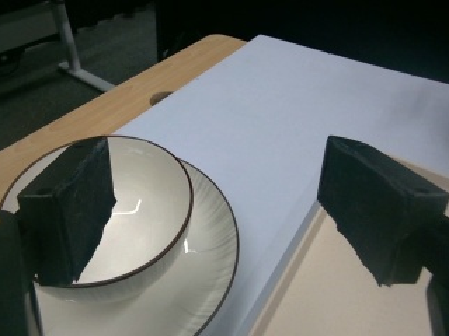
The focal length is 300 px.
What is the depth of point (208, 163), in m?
0.311
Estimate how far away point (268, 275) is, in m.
0.227
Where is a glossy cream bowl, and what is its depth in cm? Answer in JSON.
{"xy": [138, 251], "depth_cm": 23.1}
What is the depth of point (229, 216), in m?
0.228
